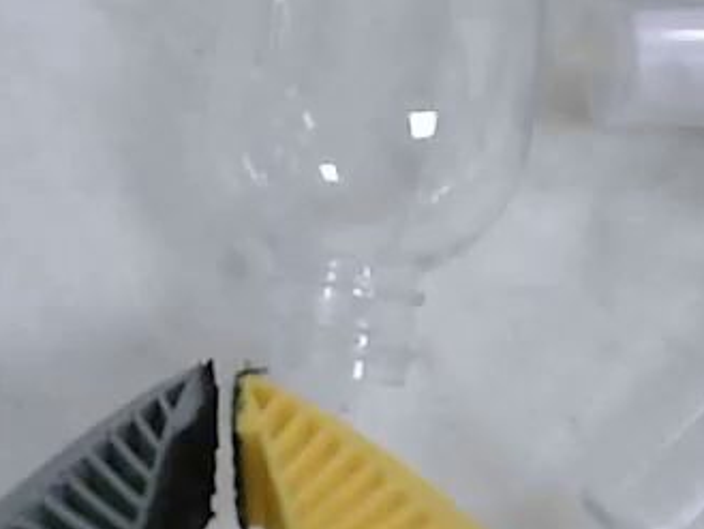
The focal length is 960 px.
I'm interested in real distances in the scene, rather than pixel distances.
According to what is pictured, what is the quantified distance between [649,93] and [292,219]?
0.059 m

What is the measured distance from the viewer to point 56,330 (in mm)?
143

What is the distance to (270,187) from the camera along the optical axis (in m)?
0.147

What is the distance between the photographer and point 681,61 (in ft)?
0.504

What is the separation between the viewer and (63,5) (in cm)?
15.1

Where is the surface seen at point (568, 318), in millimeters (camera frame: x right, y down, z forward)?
(32, 8, 147)

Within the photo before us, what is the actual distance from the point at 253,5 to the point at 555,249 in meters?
0.060

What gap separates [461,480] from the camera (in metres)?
0.143

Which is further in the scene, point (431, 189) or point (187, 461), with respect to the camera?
point (431, 189)

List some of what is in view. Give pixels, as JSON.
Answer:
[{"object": "clear bottles", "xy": [403, 3]}]

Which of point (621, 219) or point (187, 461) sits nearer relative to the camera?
point (187, 461)

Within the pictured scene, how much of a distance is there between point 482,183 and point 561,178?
12mm

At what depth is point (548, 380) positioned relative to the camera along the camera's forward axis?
14.5 centimetres

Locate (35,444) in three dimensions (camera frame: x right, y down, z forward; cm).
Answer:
(-4.7, 2.7, 14.0)

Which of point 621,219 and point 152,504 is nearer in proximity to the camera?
point 152,504

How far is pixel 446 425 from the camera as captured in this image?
0.471ft

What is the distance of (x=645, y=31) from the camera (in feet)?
0.505
